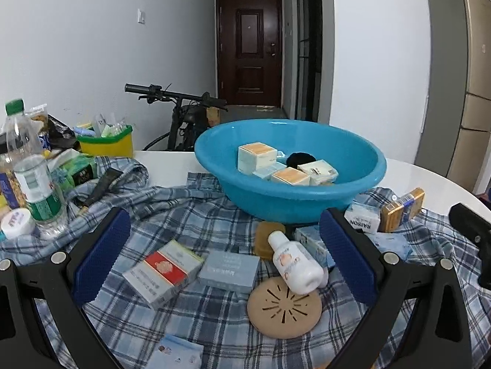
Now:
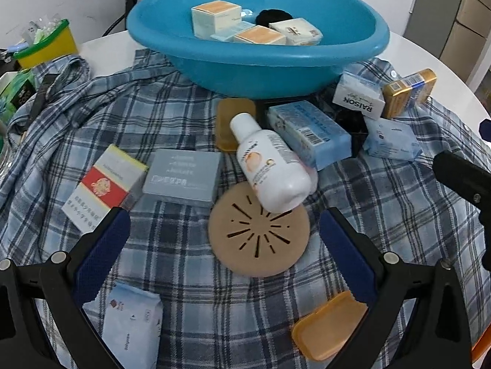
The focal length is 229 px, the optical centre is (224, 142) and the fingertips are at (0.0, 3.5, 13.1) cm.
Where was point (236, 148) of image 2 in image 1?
[272, 254]
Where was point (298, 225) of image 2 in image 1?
[313, 304]
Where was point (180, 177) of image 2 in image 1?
[229, 269]
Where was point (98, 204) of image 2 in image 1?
[160, 278]
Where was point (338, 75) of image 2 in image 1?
[346, 205]
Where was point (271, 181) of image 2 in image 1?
[297, 270]
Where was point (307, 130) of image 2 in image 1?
[322, 242]
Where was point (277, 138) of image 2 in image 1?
[302, 246]
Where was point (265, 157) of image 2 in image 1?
[294, 256]
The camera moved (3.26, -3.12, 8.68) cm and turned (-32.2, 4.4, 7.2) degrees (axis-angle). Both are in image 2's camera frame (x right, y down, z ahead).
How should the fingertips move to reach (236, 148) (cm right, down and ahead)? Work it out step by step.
In image 1: (272, 254)
Lens distortion: too large to triangulate
Depth ≈ 21.9 cm
Right of the camera = (x − centre x) × depth / focal length = (236 − 224) × 21.9 / 229 = 1.1 cm
Down from the camera = (y − centre y) × depth / focal length = (148 − 142) × 21.9 / 229 = 0.6 cm
From the fingertips = (right, down, depth) − fingertips = (1.1, 0.6, 21.9) − (0.0, 3.5, 13.1) = (1.1, -2.9, 8.8) cm
Between the fingers? no
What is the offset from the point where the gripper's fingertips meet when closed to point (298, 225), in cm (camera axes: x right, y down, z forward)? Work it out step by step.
In image 1: (313, 304)
Lens distortion: too large to triangulate
Depth ≈ 16.5 cm
Right of the camera ≈ 5.8 cm
Down from the camera ≈ 6.5 cm
From the fingertips = (right, down, depth) − fingertips = (5.8, 6.5, 16.5) − (0.0, 3.5, 13.1) = (5.8, 3.0, 3.4) cm
Between the fingers? no
